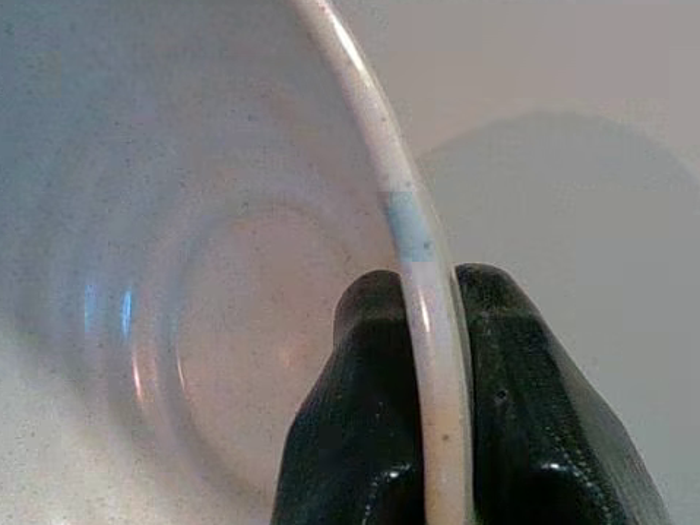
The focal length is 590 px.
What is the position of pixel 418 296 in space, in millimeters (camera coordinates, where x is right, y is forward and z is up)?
(7, 61, -3)

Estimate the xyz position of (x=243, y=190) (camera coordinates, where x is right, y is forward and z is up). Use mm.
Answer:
(-24, 135, 16)

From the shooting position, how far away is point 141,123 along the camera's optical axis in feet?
0.453

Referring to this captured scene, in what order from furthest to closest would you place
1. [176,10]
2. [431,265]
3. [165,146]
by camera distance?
1. [165,146]
2. [176,10]
3. [431,265]

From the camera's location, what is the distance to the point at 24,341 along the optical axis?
0.160 meters

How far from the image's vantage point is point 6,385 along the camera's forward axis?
0.160 m

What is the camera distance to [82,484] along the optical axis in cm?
15.6

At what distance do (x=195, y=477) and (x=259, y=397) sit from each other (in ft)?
0.096

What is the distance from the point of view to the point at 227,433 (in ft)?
0.485

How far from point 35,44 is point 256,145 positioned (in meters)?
0.051

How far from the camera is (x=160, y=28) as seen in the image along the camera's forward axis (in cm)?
11.8

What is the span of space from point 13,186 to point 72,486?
77mm

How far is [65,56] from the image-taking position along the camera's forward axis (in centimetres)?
13.1

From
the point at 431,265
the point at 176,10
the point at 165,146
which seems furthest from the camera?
the point at 165,146

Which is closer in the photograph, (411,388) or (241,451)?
(411,388)

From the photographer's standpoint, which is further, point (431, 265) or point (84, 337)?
point (84, 337)

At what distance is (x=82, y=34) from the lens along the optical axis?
12.5 centimetres

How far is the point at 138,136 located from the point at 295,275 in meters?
0.050

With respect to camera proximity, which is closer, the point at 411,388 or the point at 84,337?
the point at 411,388

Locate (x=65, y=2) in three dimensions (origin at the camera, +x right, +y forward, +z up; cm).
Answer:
(-5.6, 11.9, 5.1)

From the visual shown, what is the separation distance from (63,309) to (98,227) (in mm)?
25

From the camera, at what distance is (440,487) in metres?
0.059
